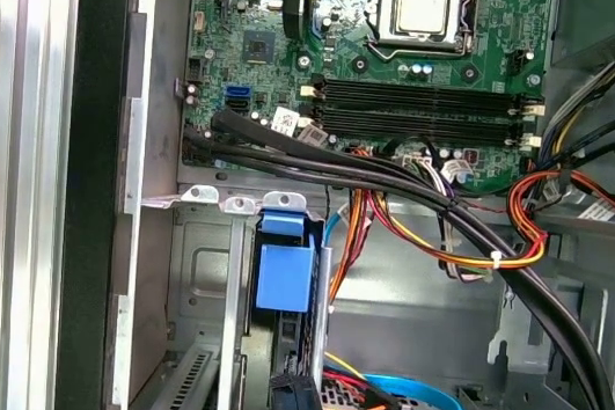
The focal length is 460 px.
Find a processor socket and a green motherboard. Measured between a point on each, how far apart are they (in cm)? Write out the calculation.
Processor socket: at (421, 15), depth ≈ 30.8 cm
Green motherboard: at (240, 48), depth ≈ 32.0 cm
Offset across the image ≈ 12.4 cm
Depth offset = 32.0 − 30.8 = 1.2 cm
Total distance = √(offset across the image² + depth offset²) = √(12.4² + 1.2²) = 12.5 cm
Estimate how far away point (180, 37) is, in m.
0.30
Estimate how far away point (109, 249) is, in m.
0.17
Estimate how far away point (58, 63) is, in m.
0.34
